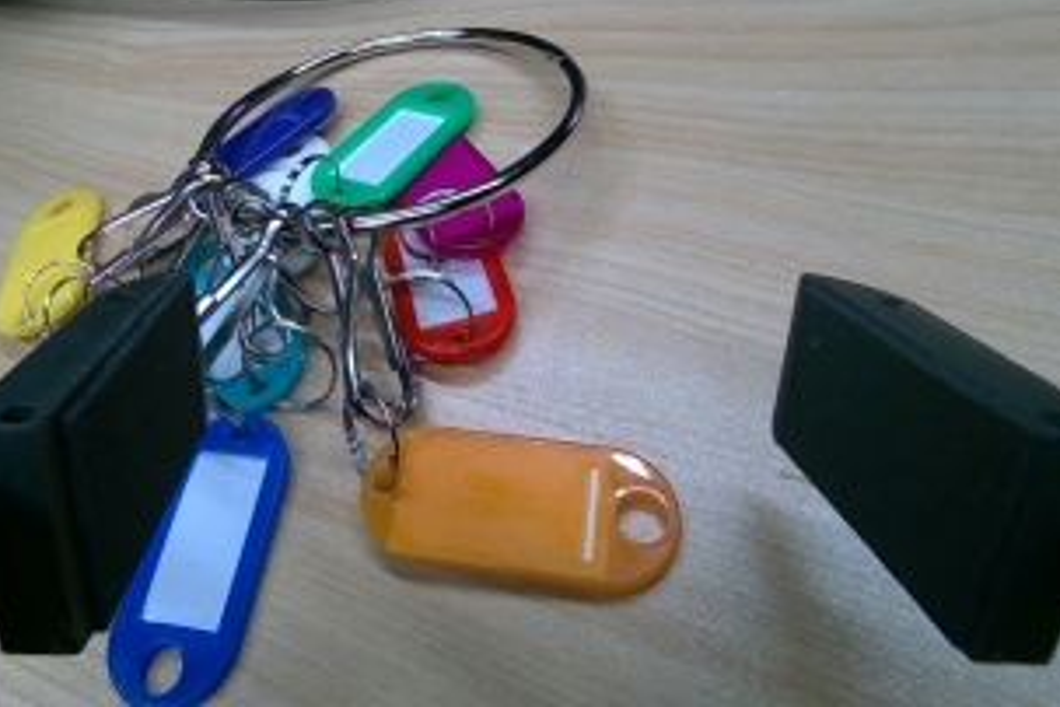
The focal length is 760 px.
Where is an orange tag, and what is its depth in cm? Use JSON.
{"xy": [512, 505], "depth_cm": 11.4}
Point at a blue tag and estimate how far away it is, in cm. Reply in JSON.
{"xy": [183, 617], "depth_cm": 11.6}
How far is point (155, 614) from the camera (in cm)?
11.7
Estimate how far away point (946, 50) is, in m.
0.16
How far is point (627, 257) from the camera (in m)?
0.14
